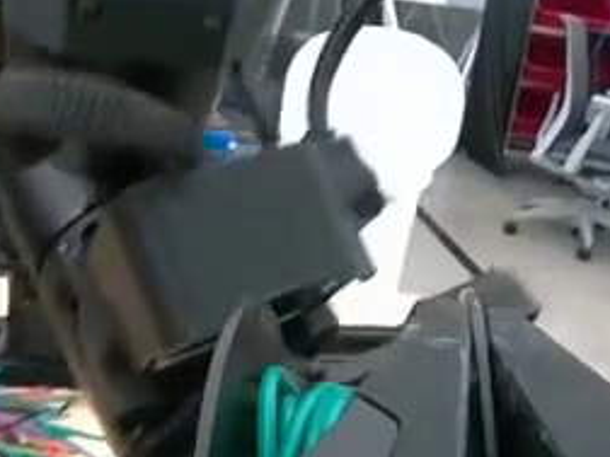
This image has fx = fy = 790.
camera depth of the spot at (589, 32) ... 11.9 feet.
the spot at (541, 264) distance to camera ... 10.5 feet.
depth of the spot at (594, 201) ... 12.0 feet.
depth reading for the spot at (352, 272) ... 0.6 feet.
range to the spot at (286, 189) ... 0.6 feet.
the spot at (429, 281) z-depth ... 9.6 feet.
